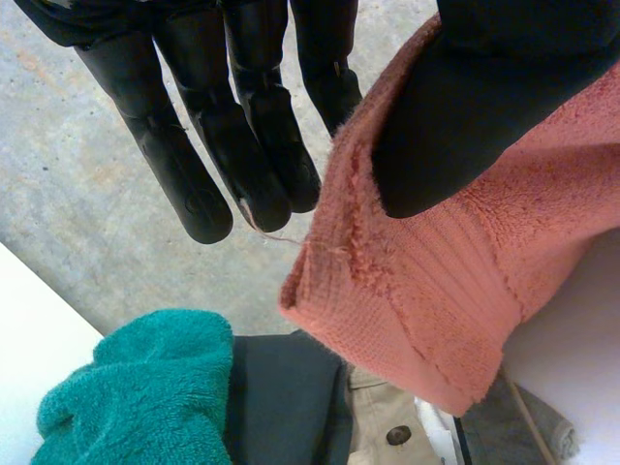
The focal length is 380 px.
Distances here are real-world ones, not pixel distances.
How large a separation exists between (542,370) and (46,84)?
70.3 centimetres

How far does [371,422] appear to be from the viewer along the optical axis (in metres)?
0.296

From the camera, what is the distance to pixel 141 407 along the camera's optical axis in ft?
0.743

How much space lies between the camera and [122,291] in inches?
23.89

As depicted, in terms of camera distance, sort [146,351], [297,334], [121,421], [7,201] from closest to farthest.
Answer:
1. [121,421]
2. [146,351]
3. [297,334]
4. [7,201]

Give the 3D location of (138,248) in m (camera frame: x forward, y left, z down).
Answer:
(0.603, 0.275, 0.020)

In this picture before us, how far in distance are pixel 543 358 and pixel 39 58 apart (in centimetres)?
72.2

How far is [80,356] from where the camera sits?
0.547 meters

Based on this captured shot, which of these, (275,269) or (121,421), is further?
(275,269)

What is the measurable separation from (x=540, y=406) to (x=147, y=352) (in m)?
0.282

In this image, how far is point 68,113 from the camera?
1.862 feet

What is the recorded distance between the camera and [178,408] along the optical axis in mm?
230

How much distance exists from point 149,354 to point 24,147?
1.543ft

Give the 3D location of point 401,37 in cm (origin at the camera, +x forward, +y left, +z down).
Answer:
(62.6, -15.0, -32.9)

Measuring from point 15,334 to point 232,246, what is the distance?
1.028 feet

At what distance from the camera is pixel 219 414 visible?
256 millimetres

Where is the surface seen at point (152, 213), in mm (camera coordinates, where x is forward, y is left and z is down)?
(601, 251, -35)

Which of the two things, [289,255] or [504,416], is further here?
[289,255]

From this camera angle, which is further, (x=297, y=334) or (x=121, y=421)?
(x=297, y=334)

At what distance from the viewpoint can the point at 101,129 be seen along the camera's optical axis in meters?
0.576

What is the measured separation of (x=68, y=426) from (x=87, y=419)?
0.059 feet

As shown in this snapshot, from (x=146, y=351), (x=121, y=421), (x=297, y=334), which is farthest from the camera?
(x=297, y=334)

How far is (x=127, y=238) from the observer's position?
599 mm
